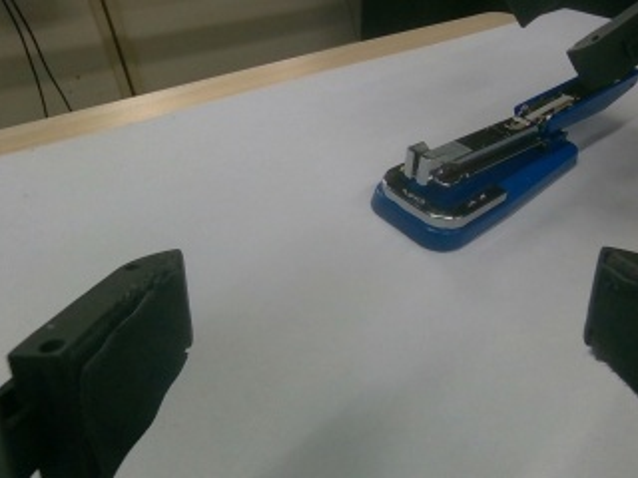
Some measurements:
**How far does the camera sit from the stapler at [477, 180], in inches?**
About 8.7 inches

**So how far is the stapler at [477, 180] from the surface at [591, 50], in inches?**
About 2.9 inches

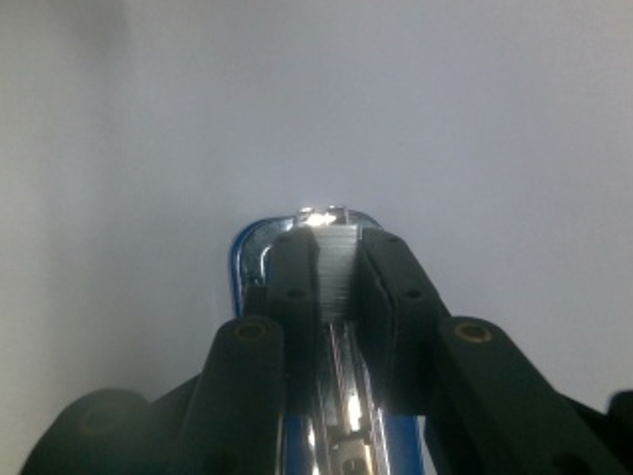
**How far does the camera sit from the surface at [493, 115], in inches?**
About 7.2 inches

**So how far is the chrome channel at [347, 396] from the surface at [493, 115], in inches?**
About 5.5 inches

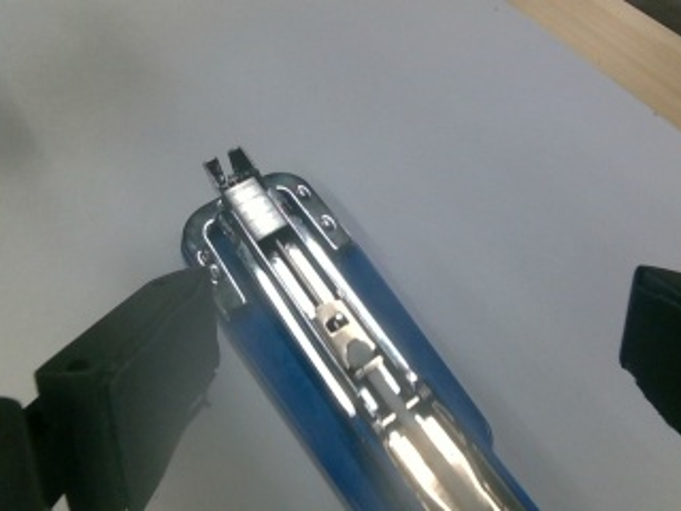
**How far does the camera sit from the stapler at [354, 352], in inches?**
About 5.3 inches

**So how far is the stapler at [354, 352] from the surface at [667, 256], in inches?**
About 5.5 inches

